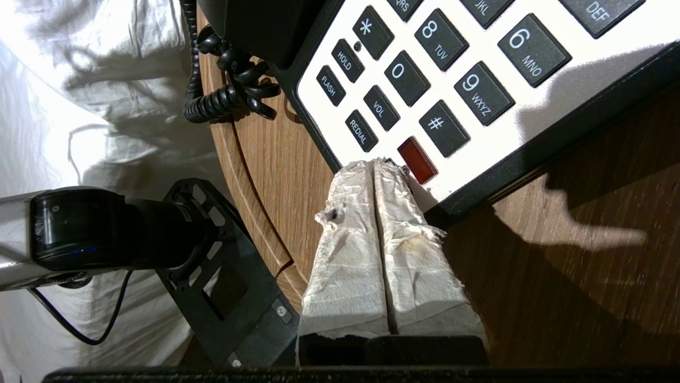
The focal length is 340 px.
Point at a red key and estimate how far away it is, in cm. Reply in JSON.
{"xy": [417, 159], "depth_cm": 11.6}
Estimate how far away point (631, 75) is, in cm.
7.3
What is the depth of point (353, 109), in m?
0.134
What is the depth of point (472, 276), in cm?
15.1
